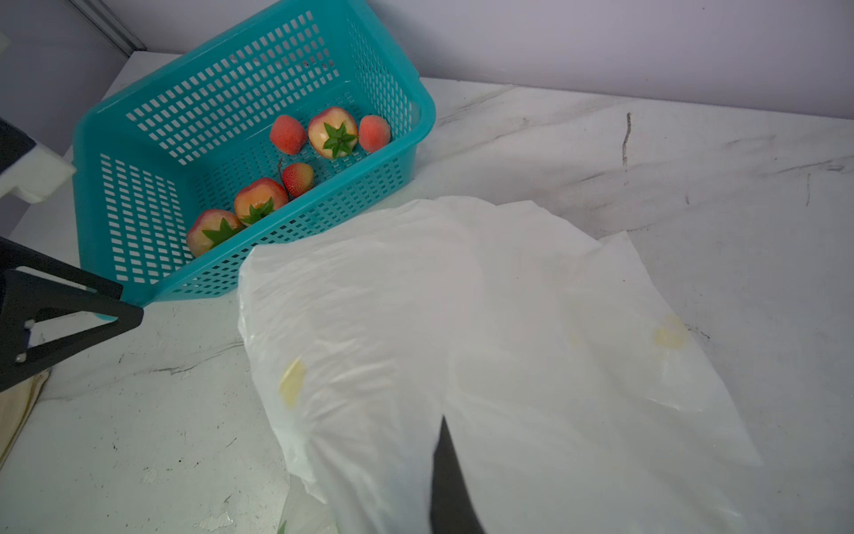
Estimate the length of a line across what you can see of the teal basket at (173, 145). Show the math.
Real size ≈ 34.9 cm
Opposite edges: (79, 246), (406, 57)
Size in pixels = √((406 − 79)² + (246 − 57)²) = 378 px
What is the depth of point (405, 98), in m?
0.303
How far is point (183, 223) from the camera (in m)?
0.373
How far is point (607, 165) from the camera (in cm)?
34.5
